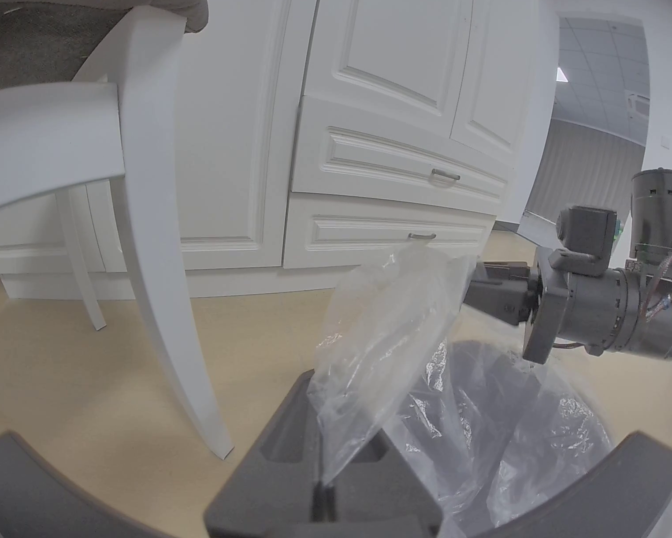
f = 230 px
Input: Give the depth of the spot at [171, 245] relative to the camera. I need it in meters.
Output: It's roughly 0.097 m from the lens.
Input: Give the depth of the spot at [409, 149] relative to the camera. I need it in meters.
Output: It's roughly 0.470 m from the lens.
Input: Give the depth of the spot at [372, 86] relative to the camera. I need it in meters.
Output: It's roughly 0.376 m from the lens.
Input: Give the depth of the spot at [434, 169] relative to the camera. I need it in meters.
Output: It's roughly 0.519 m from the lens.
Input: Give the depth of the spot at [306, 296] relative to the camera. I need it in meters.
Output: It's roughly 0.586 m from the lens.
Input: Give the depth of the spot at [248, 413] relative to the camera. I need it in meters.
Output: It's roughly 0.301 m from the lens.
